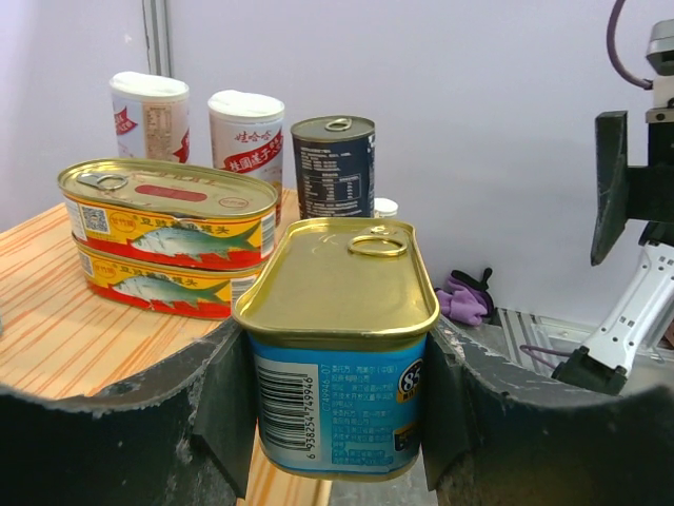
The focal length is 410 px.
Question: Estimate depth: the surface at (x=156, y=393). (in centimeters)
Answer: ~6.9 centimeters

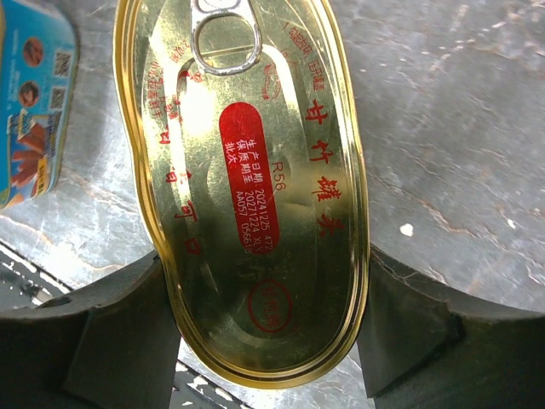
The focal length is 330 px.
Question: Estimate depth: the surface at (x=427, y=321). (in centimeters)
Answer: ~7.0 centimeters

